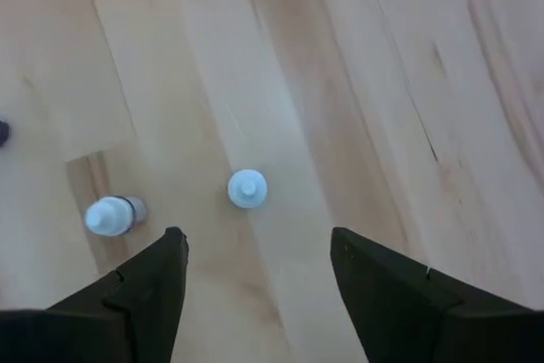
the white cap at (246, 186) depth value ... 14.8 cm.
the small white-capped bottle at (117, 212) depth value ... 14.4 cm.
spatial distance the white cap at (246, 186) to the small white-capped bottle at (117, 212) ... 5.8 cm.
